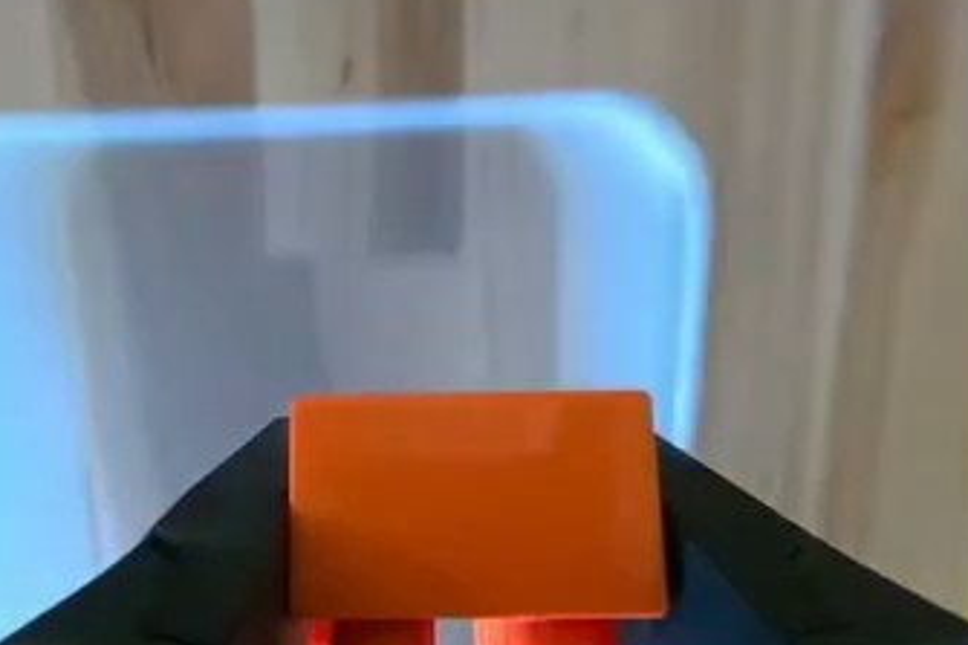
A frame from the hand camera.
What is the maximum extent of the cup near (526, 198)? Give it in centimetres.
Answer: not visible
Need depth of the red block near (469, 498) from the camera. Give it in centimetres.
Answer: about 8.0 cm
